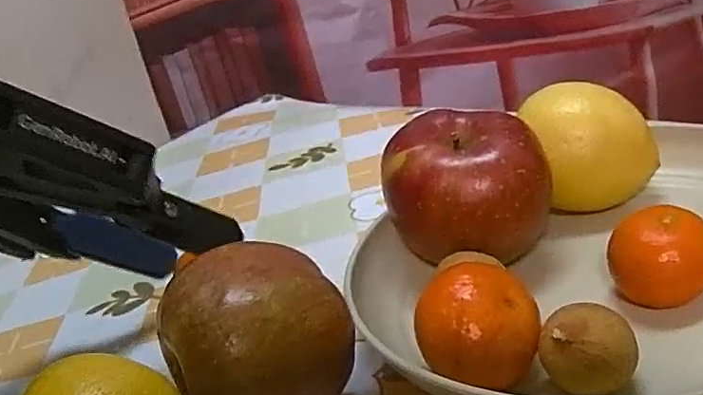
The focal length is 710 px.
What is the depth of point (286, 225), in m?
0.37
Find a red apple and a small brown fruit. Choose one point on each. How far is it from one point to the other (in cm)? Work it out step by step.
Red apple: pixel (465, 178), depth: about 24.2 cm
Small brown fruit: pixel (586, 349), depth: about 19.0 cm
Offset across the image: about 6.4 cm
Depth offset = 24.2 - 19.0 = 5.2 cm
Straight-line distance = sqrt(offset across the image^2 + depth offset^2) = sqrt(6.4^2 + 5.2^2) = 8.2 cm
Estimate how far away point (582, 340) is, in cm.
19.1
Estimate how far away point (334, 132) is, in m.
0.50
